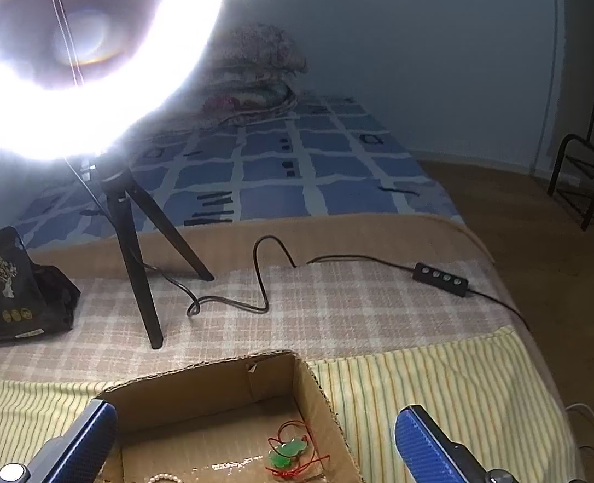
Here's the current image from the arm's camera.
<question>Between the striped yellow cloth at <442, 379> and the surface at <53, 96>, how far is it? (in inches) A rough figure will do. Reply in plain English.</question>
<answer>About 17 inches.</answer>
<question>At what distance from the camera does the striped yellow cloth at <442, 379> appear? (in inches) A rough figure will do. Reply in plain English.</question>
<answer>I'd say 11 inches.</answer>
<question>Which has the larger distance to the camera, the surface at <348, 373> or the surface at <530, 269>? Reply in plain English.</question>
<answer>Farther: the surface at <530, 269></answer>
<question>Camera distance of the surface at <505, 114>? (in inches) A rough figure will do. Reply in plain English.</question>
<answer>58 inches, roughly.</answer>
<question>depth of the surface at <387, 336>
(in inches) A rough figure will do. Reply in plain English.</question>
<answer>The surface at <387, 336> sits about 13 inches away.</answer>
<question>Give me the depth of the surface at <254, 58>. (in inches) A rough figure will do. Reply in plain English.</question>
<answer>It's about 34 inches away.</answer>
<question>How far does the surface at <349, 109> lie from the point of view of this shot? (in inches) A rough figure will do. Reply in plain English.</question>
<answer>Estimated at 46 inches.</answer>
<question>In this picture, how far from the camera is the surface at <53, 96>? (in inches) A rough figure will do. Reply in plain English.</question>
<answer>The surface at <53, 96> sits about 8 inches away.</answer>
